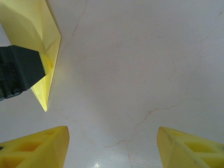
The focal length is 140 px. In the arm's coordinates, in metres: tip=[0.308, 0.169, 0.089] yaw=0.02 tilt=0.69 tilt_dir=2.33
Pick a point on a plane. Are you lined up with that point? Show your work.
Plane: pixel (42, 28)
Spot straight below the gripper: (144, 114)
Error right in the picture ≈ -0.192 m
Error up in the picture ≈ 0.142 m
Picture right, in the arm's axes = (cos(yaw), sin(yaw)) = (cos(0.02), sin(0.02)) = (1.000, 0.020)
Picture up, in the arm's axes = (-sin(yaw), cos(yaw)) = (-0.020, 1.000)
Move = error right * picture right + error up * picture up = -0.192 * (1.000, 0.020) + 0.142 * (-0.020, 1.000) = (-0.195, 0.138) m
New position = tip + move = (0.308, 0.169) + (-0.195, 0.138) = (0.113, 0.307) m
Distance to move = sqrt((-0.195)^2 + 0.138^2) = 0.239 m
Lined up (within 0.02 m)? 0.239 >= 0.02, so no
